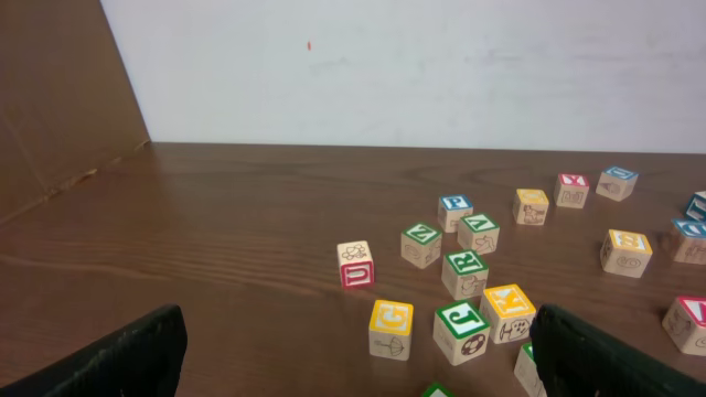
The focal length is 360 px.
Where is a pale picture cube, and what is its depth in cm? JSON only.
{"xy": [626, 251], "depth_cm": 31.9}
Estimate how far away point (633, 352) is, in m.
0.067
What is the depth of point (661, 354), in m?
0.262
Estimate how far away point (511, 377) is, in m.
0.253
